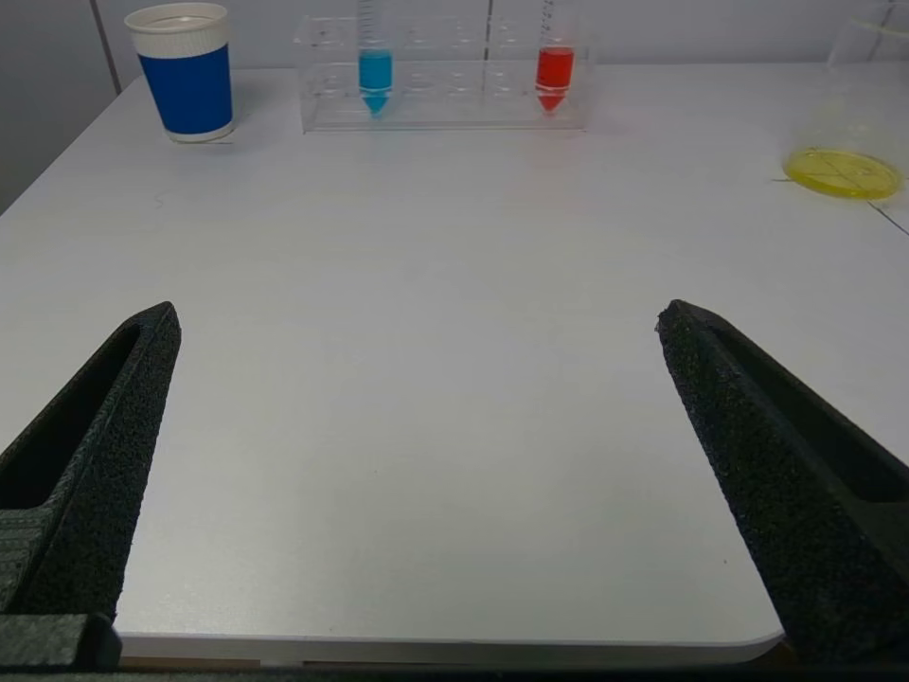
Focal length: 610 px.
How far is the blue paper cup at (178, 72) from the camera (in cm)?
47.0
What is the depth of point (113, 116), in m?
0.563
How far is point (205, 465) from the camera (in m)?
0.261
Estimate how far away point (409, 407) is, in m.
0.282
